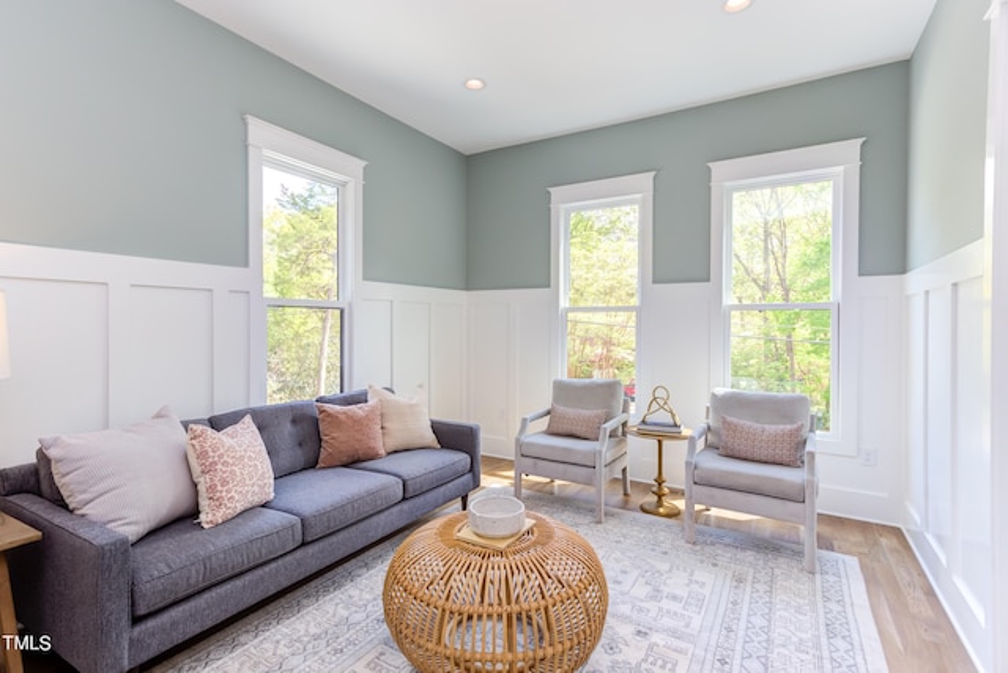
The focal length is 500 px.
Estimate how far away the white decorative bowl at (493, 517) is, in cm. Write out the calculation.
Edges: (467, 517), (526, 517)
Real size ≈ 23.3 cm
Apparent size = 526 - 467 = 59 px
Depth = focal length * real size / apparent size = 500 * 23.3 / 59 = 197.5 cm
